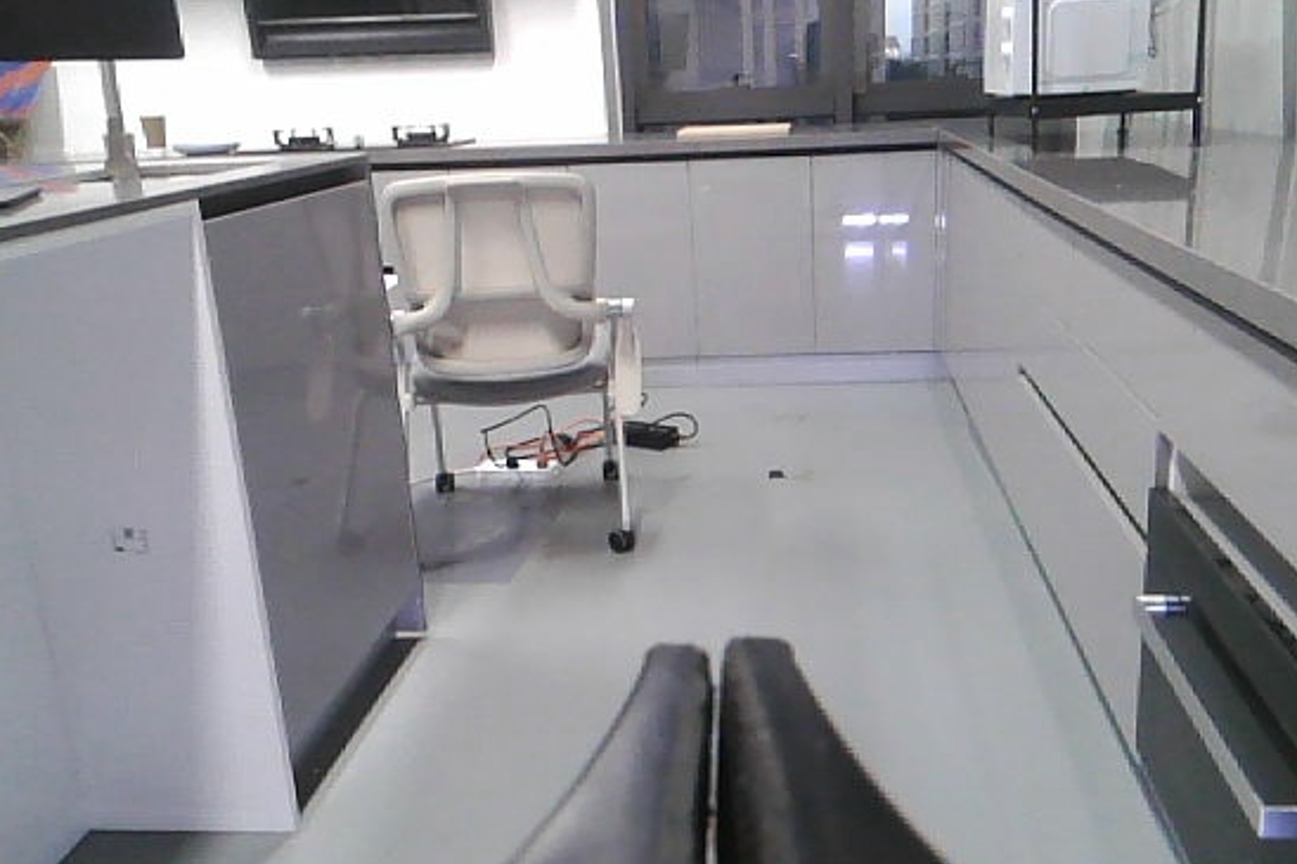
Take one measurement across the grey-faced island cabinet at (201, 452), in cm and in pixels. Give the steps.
Real span ≈ 92.8 cm
Edges: (201, 183), (201, 829)
Span in the image = 829 - 183 = 646 px
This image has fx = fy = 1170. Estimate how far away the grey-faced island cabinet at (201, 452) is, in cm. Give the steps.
Depth = focal length × real span / span in the image = 1170 × 92.8 / 646 = 168.1 cm
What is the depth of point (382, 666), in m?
2.08
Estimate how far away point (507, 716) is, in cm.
196.2
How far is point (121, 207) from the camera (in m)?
1.33
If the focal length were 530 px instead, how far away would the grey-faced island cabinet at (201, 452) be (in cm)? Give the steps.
Depth = focal length × real span / span in the image = 530 × 92.8 / 646 = 76.1 cm
